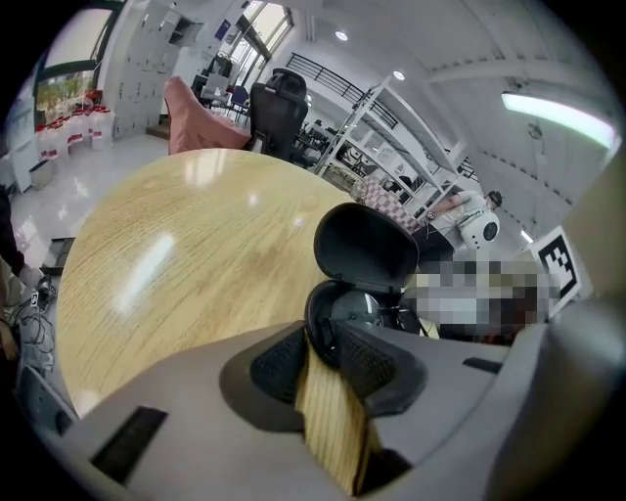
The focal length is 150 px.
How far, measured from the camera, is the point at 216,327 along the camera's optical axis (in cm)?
7.6

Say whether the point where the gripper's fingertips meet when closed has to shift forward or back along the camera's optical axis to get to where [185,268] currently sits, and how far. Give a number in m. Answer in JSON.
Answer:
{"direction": "back", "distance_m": 0.023}

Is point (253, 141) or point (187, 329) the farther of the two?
point (253, 141)

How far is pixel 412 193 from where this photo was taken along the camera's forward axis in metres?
2.08

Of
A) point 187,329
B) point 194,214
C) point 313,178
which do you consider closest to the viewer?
point 187,329

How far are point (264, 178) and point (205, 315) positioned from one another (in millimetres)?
233

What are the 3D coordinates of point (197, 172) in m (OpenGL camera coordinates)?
(-0.160, 0.105, -0.155)

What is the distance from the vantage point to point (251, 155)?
282mm

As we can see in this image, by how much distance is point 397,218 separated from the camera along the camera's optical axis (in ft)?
5.07

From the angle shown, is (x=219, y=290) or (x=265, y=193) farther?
(x=265, y=193)

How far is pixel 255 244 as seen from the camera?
5.43 inches

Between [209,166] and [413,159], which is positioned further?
[413,159]

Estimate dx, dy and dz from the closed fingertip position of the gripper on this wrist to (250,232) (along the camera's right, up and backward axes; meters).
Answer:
(-0.074, 0.071, -0.035)

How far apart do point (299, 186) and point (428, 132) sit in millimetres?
2454

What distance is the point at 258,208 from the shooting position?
175mm

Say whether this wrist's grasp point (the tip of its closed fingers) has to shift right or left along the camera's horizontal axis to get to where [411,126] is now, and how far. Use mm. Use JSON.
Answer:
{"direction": "right", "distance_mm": 1479}

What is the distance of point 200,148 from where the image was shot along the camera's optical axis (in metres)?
0.77

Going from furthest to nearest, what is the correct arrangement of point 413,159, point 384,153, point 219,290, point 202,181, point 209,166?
point 384,153
point 413,159
point 209,166
point 202,181
point 219,290

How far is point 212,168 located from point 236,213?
0.11 m

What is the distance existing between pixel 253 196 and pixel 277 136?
972 millimetres

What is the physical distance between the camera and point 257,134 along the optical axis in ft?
2.86

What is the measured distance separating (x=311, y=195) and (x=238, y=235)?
20.1 centimetres

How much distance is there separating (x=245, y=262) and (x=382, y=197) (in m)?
1.58

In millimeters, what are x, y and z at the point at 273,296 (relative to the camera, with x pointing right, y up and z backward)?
(-33, -37, -112)

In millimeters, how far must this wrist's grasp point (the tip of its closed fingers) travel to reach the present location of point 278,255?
73

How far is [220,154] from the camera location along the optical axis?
0.711 feet

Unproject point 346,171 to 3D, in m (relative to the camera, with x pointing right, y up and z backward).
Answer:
(0.453, 1.123, -1.952)
